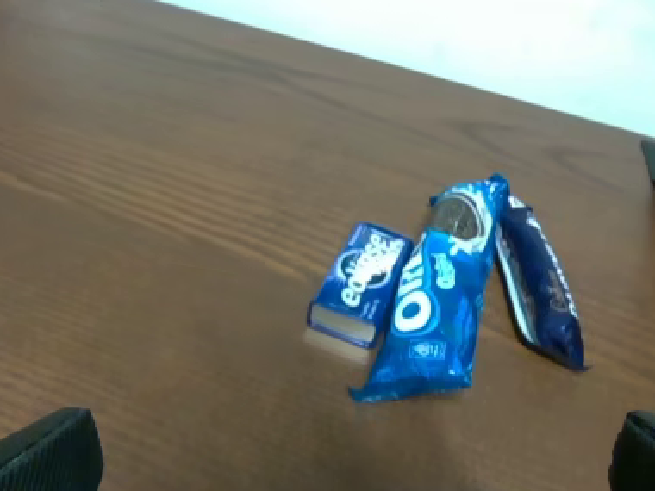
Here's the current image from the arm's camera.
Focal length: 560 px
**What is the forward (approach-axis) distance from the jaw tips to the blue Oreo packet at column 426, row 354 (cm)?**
14.4 cm

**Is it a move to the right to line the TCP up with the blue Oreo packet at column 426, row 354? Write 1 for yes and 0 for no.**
1

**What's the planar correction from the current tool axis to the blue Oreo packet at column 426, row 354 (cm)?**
right 3.5 cm, down 9.2 cm

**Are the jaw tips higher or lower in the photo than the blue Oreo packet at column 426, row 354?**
lower

